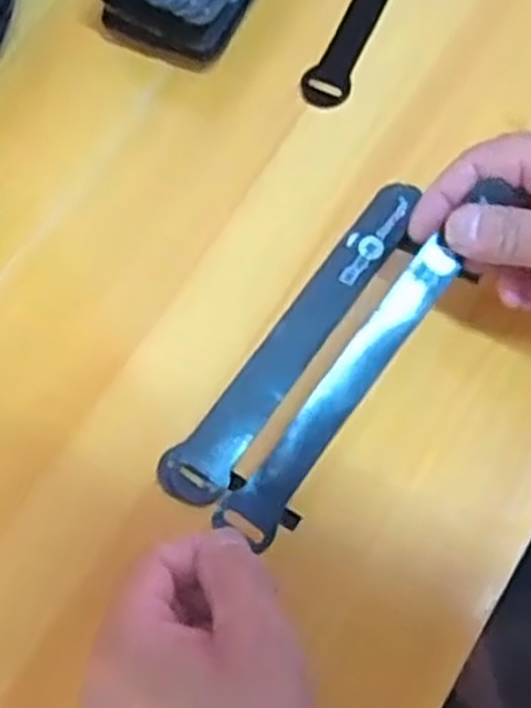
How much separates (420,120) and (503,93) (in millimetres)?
62

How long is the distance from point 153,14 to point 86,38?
0.07 meters

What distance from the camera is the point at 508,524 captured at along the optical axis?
45.3cm

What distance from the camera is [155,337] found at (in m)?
0.46

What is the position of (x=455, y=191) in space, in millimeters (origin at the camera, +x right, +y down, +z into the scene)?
(86, -73, 402)

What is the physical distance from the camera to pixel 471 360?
0.46 meters

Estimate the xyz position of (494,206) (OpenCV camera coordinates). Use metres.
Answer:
(0.100, -0.065, 0.390)

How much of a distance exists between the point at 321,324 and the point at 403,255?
0.182 feet

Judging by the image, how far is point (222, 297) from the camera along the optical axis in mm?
464

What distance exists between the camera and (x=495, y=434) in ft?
1.50

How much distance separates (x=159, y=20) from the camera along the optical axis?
48.8 centimetres

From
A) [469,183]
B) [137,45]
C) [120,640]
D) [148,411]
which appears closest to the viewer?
[120,640]

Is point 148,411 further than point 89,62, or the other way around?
point 89,62

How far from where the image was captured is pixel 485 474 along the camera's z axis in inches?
18.01

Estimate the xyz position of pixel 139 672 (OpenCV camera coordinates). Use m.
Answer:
(-0.044, 0.113, 0.319)

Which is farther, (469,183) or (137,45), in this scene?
(137,45)

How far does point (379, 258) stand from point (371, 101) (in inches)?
4.74

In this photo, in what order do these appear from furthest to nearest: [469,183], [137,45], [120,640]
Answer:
1. [137,45]
2. [469,183]
3. [120,640]

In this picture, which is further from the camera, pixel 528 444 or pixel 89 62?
pixel 89 62

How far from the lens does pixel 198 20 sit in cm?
47.6

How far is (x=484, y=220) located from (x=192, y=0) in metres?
0.21

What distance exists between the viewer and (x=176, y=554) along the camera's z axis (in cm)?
36.4
